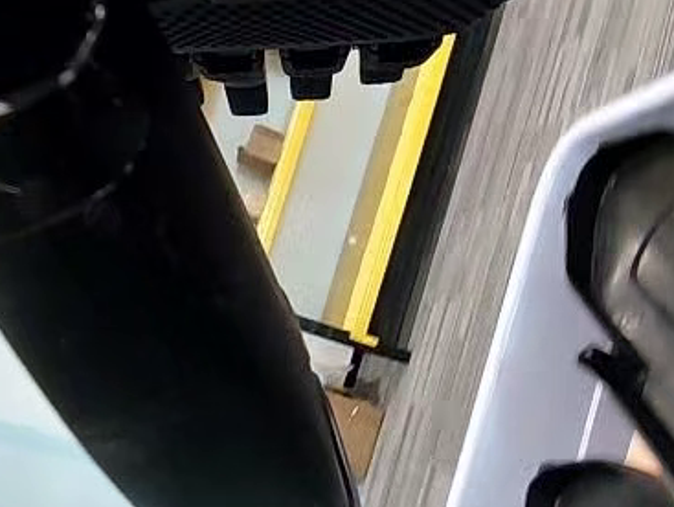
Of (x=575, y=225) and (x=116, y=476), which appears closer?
(x=116, y=476)

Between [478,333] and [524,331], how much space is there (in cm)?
102.7

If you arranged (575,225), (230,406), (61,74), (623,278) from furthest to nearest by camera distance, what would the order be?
(575,225) → (623,278) → (230,406) → (61,74)

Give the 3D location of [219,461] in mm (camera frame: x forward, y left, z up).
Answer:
(82, 18, -31)

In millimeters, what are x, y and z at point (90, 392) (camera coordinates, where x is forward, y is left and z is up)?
(69, 32, -18)

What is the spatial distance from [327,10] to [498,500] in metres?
0.432

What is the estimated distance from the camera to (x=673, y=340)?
1.019 feet

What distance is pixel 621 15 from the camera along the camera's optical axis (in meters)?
1.301

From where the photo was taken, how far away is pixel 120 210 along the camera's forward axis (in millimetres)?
57

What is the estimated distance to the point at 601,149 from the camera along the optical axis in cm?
43.0

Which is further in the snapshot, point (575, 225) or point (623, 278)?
point (575, 225)

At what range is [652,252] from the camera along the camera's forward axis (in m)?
0.340

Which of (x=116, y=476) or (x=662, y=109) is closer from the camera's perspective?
(x=116, y=476)

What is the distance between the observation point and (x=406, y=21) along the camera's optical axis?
78mm

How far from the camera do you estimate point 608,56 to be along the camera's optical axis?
1.291 metres

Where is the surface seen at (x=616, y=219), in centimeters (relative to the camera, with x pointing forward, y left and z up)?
(38.6, -17.6, 2.3)

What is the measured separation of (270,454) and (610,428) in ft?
1.358

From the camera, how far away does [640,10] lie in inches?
49.02

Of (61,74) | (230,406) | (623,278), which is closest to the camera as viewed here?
(61,74)

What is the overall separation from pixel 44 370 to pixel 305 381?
0.039m

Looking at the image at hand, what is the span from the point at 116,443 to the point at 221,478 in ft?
0.058

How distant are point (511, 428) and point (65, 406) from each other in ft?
1.364

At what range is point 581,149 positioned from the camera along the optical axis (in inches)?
17.70
